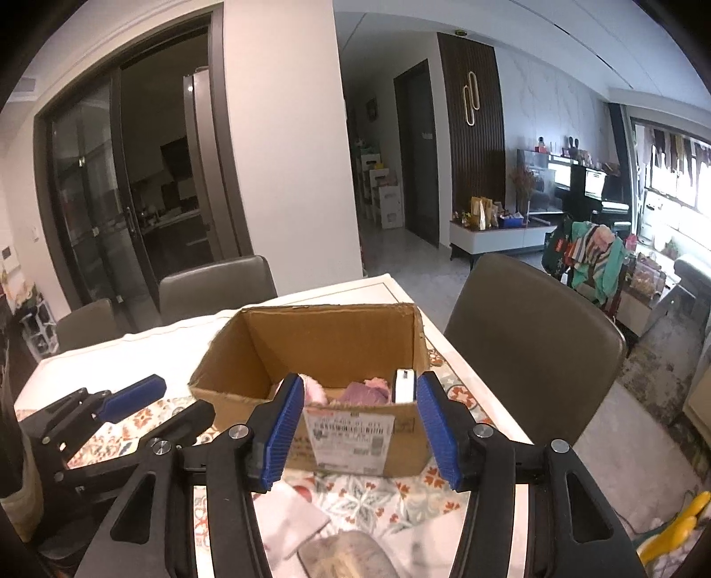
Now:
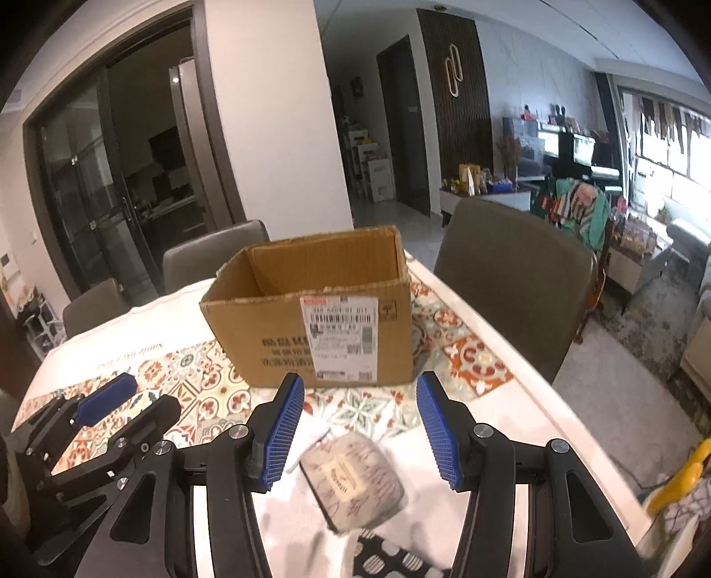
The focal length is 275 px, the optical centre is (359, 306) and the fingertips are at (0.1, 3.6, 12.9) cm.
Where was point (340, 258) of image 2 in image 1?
[349, 332]
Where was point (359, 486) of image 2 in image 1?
out of view
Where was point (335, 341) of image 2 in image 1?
[341, 444]
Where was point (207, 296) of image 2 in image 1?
[197, 373]
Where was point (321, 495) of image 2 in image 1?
out of view
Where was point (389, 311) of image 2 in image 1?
[405, 427]
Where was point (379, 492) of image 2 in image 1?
out of view
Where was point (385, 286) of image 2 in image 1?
[404, 405]
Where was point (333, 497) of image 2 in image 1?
out of view
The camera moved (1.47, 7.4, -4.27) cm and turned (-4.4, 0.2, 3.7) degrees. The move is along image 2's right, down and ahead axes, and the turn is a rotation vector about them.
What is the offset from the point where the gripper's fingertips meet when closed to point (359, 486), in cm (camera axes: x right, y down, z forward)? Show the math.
Same point in image 1: out of view, so can't triangulate
Depth by eye ≈ 21.2 cm
Right of the camera ≈ 0.0 cm
Down from the camera ≈ 16.4 cm
Offset = (right, down, depth) − fingertips = (0.0, 16.4, 21.2) − (0.1, 3.6, 12.9) = (-0.1, 12.8, 8.3) cm
Between the fingers? no
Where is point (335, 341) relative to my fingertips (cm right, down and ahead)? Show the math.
Same point in image 1: (341, 444)
Lens distortion: too large to triangulate
Depth by eye ≈ 28.1 cm
Right of the camera = (x − centre x) × depth / focal length = (335 − 359) × 28.1 / 275 = -2.5 cm
Down from the camera = (y − centre y) × depth / focal length = (341 − 306) × 28.1 / 275 = 3.6 cm
Offset = (right, down, depth) − fingertips = (-2.5, 3.6, 28.1) − (0.1, 3.6, 12.9) = (-2.6, 0.0, 15.2) cm
Between the fingers? no
